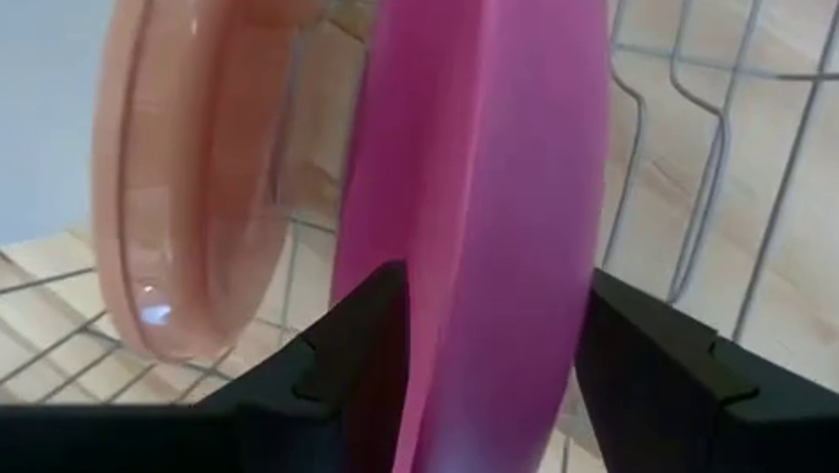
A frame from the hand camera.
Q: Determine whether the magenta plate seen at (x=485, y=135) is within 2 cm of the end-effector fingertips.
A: nope
